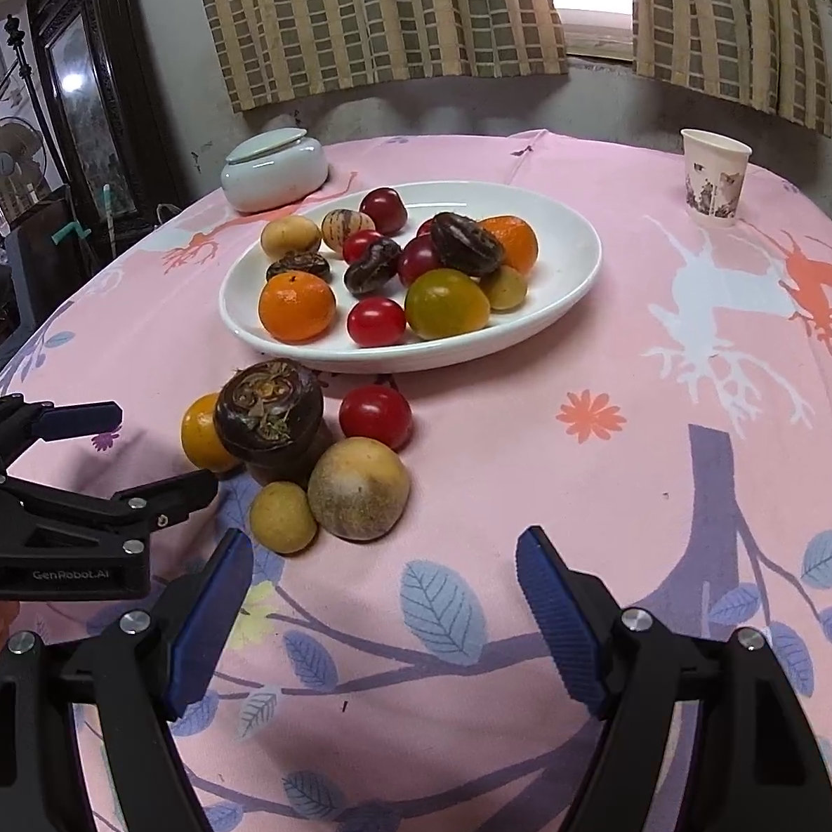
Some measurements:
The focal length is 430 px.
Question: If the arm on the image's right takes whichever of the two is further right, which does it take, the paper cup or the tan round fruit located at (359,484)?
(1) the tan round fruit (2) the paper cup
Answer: (2) the paper cup

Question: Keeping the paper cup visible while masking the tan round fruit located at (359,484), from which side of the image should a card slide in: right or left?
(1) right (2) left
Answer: (2) left

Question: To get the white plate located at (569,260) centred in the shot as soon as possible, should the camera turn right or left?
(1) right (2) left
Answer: (1) right

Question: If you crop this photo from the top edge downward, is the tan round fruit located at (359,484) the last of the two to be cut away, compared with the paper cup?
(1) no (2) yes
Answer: (2) yes

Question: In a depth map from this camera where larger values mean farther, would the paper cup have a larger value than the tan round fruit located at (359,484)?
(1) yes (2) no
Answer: (1) yes

